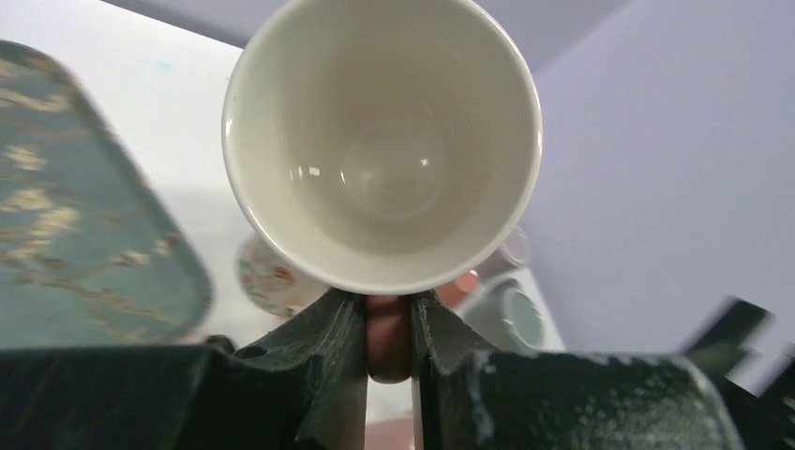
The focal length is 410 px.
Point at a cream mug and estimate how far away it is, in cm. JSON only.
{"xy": [382, 124], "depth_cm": 14.3}
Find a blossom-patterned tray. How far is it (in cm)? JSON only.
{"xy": [106, 281], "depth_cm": 33.2}
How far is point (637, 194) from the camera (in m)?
0.76
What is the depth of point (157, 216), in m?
0.38
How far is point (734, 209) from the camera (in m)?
0.66
